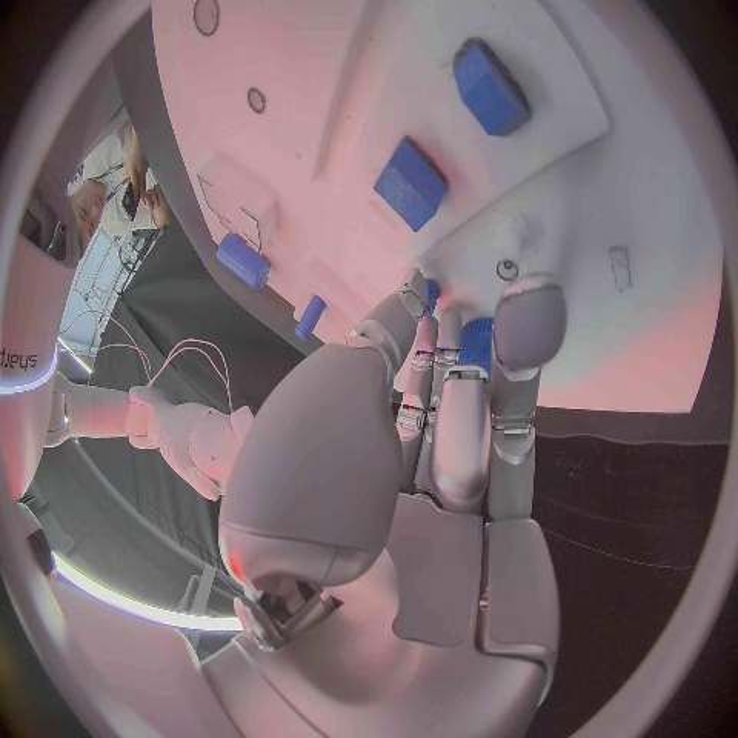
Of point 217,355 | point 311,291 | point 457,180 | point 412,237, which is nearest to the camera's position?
point 457,180

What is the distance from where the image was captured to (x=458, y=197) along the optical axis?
0.066m

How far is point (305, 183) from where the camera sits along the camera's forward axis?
0.103m

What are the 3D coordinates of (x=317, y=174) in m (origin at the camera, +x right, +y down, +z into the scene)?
(-0.031, -0.088, 0.094)

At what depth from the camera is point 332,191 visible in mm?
99

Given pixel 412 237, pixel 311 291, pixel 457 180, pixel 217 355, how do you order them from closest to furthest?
pixel 457 180
pixel 412 237
pixel 311 291
pixel 217 355

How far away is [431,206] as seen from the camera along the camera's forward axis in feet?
0.197

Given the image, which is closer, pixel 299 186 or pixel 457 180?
pixel 457 180

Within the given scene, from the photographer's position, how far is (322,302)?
19.8cm

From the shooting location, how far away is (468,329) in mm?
118

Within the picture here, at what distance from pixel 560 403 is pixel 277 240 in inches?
10.86

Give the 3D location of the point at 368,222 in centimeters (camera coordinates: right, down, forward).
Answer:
(-0.3, -6.6, 10.3)

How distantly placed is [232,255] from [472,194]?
24.7cm

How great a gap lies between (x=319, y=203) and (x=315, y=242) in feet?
0.116

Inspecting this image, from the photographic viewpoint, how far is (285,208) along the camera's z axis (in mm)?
130

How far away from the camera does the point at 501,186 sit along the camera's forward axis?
2.08 inches

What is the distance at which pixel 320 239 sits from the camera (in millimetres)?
140

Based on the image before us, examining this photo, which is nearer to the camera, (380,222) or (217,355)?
(380,222)

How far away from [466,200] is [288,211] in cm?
12.8

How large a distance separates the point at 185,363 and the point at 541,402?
4.849 feet

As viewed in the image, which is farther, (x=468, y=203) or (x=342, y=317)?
(x=342, y=317)

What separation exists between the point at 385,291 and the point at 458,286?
0.184ft

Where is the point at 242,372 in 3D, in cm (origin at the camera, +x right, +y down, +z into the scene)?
(-68.3, 0.6, 96.6)
